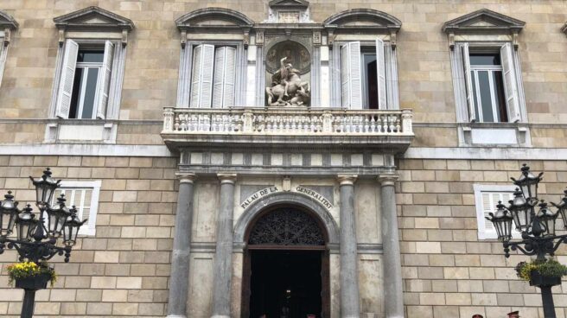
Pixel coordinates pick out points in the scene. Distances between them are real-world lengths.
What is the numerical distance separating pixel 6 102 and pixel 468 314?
48.1 feet

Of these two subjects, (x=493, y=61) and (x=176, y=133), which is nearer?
(x=176, y=133)

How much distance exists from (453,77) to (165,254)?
10034 mm

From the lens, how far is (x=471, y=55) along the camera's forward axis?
17.1 metres

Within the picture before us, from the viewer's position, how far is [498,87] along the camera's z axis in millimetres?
16828

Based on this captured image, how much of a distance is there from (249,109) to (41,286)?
23.8 ft

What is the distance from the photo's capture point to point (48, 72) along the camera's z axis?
54.1 ft

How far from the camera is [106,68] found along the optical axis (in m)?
16.3

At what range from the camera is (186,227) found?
14406 mm

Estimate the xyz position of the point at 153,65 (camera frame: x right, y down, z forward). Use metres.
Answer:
(-4.03, -2.91, 16.59)

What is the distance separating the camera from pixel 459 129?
52.0 feet

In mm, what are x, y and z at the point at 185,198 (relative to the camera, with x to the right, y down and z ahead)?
(-2680, 1074, 14633)

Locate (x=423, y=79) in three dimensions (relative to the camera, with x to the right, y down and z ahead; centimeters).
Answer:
(431, -242, 1642)

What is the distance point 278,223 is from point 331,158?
2.36 metres

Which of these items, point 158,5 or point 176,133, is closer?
point 176,133

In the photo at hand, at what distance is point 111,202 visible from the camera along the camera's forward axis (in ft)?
49.9

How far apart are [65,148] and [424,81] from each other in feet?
35.8

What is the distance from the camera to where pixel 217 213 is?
48.6 feet

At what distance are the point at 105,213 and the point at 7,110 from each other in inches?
179

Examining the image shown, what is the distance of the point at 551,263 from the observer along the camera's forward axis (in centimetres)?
931
